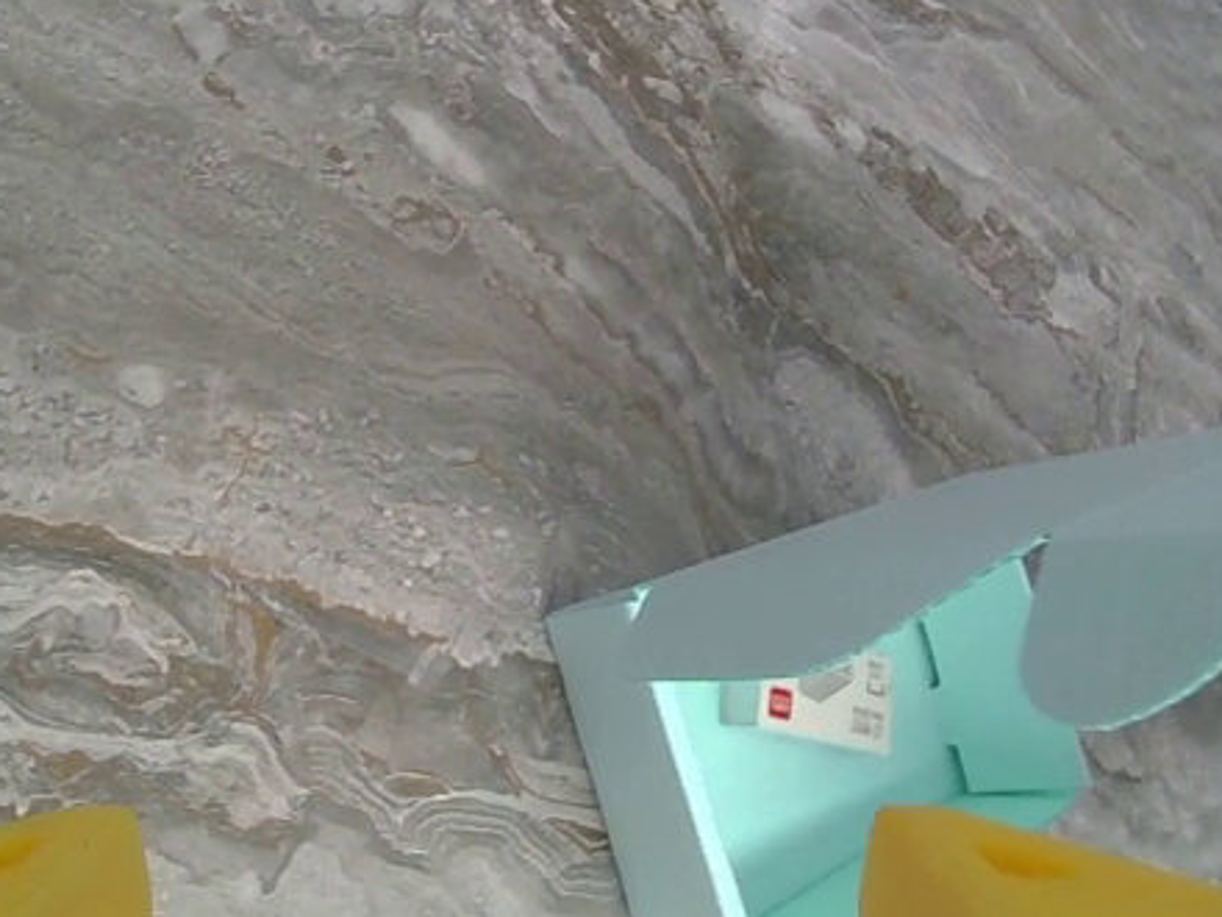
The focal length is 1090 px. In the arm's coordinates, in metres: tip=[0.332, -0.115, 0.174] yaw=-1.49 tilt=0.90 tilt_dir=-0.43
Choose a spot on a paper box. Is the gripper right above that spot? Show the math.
Paper box: at (684, 790)
Spot straight below the gripper: (95, 830)
Gap right in the picture ≈ 0.124 m
Gap up in the picture ≈ 0.009 m
Picture right, in the arm's axes = (cos(yaw), sin(yaw)) = (cos(-1.49), sin(-1.49)) = (0.081, -0.997)
Picture up, in the arm's axes = (-sin(yaw), cos(yaw)) = (0.997, 0.081)
Move = gap right × picture right + gap up × picture up = 0.124 × (0.081, -0.997) + 0.009 × (0.997, 0.081) = (0.019, -0.123) m
Target = tip + move = (0.332, -0.115) + (0.019, -0.123) = (0.351, -0.238) m
Distance to move = √(0.019² + (-0.123)²) = 0.124 m
Lined up (within 0.02 m)? 0.124 ≥ 0.02, so no
